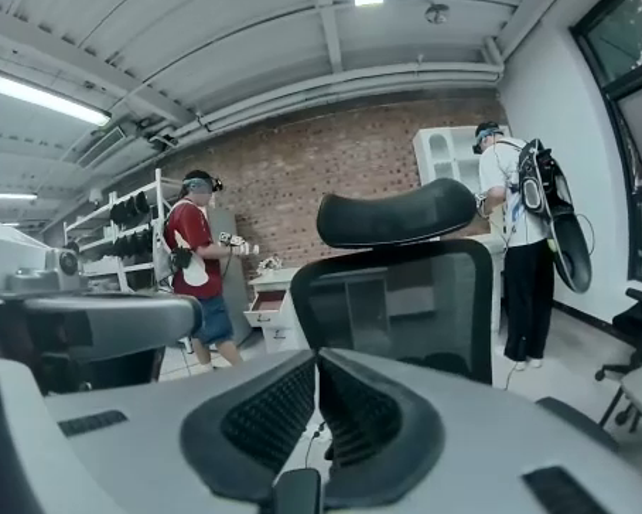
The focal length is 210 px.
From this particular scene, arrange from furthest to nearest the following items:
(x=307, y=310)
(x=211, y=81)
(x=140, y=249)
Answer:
(x=140, y=249), (x=211, y=81), (x=307, y=310)

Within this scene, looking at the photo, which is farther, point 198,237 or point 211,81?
point 211,81

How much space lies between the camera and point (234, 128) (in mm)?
2171

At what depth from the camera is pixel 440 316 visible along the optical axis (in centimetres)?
49.1

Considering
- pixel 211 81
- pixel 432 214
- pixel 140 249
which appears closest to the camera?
pixel 432 214

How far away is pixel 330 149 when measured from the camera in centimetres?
208.1

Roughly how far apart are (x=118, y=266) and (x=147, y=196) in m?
0.996

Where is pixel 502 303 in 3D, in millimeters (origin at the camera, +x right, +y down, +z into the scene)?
(1944, 525, 1886)

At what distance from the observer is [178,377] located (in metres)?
1.559

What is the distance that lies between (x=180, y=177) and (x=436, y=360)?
3190mm

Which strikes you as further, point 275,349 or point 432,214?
point 275,349

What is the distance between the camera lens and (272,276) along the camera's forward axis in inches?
74.77

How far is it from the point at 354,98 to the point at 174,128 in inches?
83.80

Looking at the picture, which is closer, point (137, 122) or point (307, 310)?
point (307, 310)

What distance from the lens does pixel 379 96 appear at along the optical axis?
1911 millimetres

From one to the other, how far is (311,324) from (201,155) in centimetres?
277.6

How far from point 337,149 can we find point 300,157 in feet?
1.326

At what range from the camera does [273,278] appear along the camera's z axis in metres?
1.864

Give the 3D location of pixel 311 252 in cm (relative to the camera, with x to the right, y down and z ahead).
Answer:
(-9.8, -4.5, 227.6)

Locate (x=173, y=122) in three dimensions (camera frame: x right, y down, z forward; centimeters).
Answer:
(-174.6, -156.8, 192.6)

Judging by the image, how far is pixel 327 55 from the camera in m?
1.608

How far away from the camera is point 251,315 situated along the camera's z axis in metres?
1.648

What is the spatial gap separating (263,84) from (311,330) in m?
2.585
